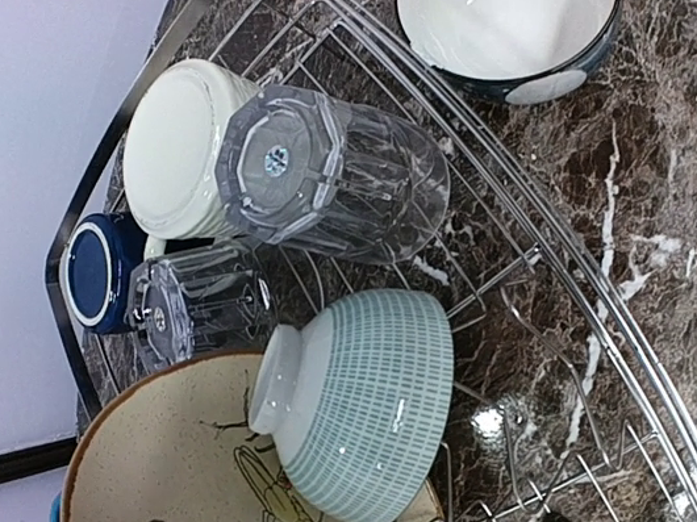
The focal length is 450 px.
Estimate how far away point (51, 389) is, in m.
0.533
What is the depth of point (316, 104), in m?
0.159
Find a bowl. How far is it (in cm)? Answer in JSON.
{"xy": [351, 395], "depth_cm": 15.8}
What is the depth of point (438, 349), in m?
0.162
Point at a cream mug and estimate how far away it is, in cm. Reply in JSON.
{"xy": [182, 115], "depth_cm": 20.9}
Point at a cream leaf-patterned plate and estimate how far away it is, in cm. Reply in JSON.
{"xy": [170, 454], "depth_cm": 19.3}
